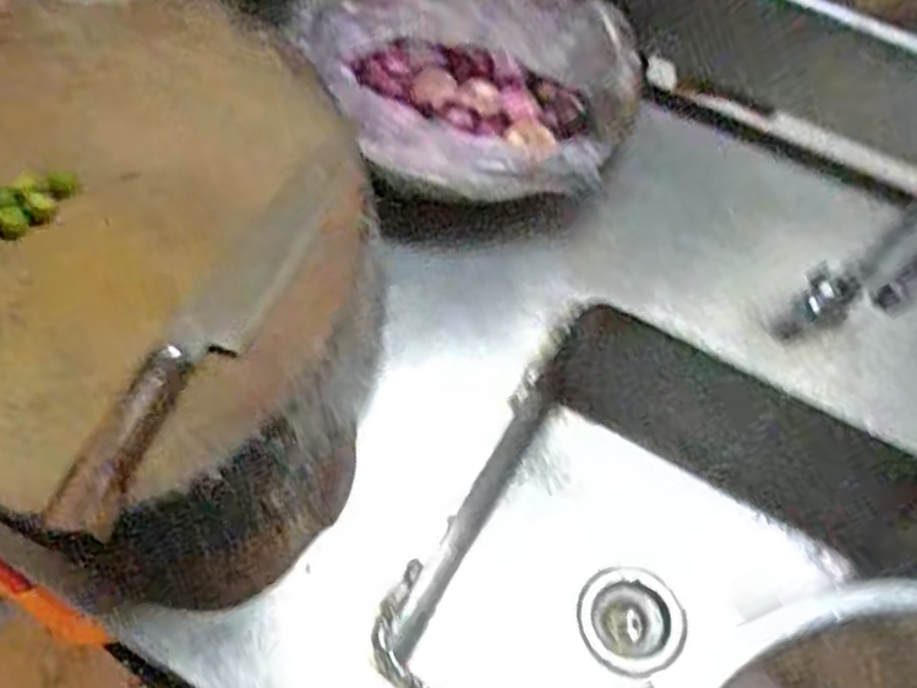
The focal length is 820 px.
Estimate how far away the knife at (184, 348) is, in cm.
54.4
